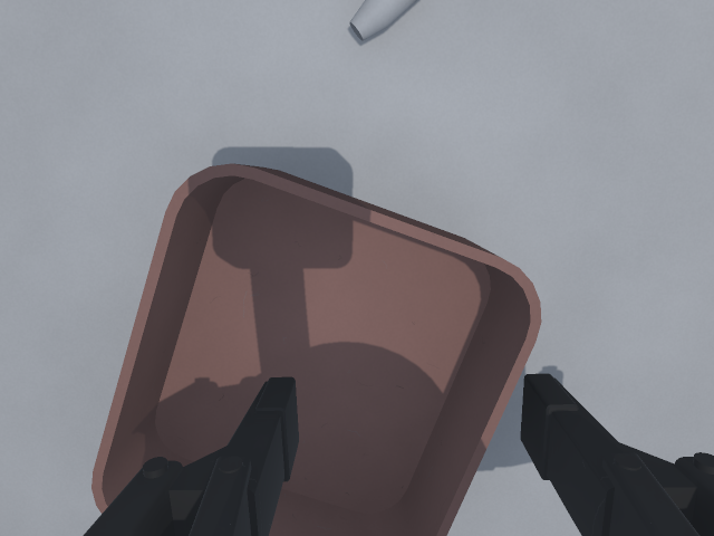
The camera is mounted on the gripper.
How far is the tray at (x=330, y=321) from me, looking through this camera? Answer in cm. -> 13.8 cm
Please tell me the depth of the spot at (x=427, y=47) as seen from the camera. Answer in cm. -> 12.6 cm
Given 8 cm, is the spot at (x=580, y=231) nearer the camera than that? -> no
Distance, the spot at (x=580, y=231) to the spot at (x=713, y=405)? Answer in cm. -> 7.5 cm
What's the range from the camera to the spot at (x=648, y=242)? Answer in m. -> 0.138 m
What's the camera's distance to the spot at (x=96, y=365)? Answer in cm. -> 14.4 cm
